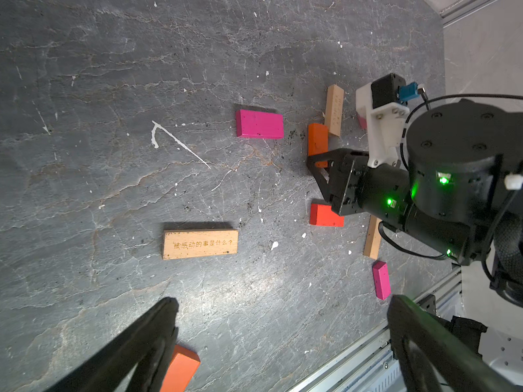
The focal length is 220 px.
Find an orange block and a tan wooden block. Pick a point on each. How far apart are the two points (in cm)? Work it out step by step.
Orange block: pixel (185, 360), depth ≈ 21.8 cm
Tan wooden block: pixel (192, 242), depth ≈ 22.4 cm
Gap across the image ≈ 10.8 cm
Depth gap = 22.4 - 21.8 = 0.6 cm
Straight-line distance = √(gap across the image² + depth gap²) = √(10.8² + 0.6²) = 10.8 cm
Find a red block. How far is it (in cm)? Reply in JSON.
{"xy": [322, 215], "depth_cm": 32.7}
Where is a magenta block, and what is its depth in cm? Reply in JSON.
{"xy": [257, 124], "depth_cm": 26.6}
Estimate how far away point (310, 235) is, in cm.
33.3
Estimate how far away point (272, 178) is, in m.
0.295
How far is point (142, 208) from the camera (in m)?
0.211
